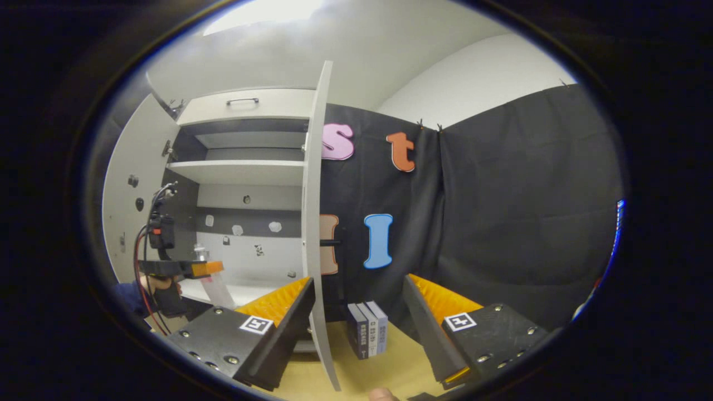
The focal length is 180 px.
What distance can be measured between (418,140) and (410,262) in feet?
2.790

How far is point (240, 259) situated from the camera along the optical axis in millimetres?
593

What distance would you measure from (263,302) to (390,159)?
0.955 metres

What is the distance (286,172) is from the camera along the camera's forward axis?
49.1cm

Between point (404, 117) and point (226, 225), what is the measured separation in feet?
5.680

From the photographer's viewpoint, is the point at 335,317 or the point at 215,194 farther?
the point at 335,317

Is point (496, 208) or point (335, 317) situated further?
point (335, 317)

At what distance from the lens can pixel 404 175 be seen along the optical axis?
968 mm

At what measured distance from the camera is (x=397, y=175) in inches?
37.51

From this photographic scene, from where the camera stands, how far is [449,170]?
3.204ft

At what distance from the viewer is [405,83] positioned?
1.541m

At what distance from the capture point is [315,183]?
201mm

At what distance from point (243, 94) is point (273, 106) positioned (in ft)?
0.460

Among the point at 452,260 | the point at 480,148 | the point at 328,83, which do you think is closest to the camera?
the point at 328,83

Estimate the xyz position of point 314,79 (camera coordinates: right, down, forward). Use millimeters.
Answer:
(-441, -1486, 1392)

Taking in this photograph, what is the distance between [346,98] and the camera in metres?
1.868

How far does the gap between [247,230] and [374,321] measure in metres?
0.606

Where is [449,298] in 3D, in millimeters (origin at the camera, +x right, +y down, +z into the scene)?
(63, 73, 93)

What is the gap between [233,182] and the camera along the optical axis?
560mm

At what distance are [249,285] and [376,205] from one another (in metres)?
0.746

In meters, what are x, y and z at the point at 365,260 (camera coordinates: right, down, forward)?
(0.046, 0.318, 0.857)

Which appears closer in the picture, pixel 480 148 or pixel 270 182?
pixel 270 182

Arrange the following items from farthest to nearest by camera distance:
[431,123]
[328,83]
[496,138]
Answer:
[431,123] → [496,138] → [328,83]
